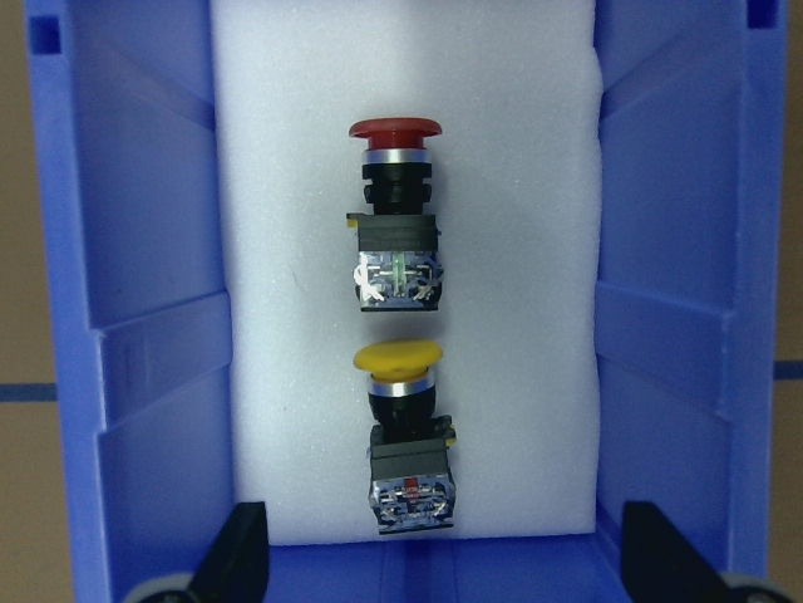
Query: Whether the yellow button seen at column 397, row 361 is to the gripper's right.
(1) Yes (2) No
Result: 2
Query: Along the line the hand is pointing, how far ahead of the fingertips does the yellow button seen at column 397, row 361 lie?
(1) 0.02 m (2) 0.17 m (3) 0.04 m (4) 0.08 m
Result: 4
